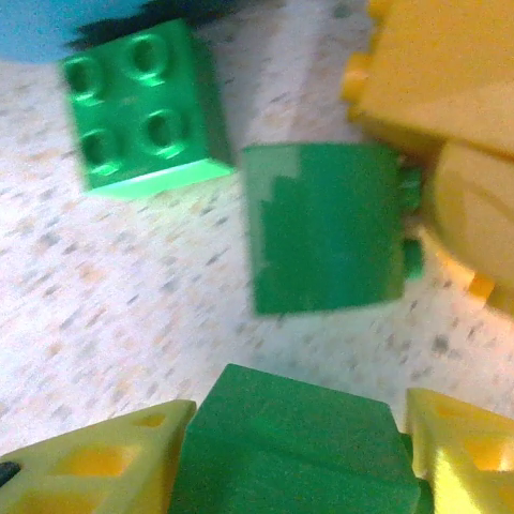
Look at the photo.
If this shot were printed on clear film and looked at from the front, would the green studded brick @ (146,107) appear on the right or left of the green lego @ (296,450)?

left

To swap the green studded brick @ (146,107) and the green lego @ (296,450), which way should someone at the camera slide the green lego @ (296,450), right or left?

left

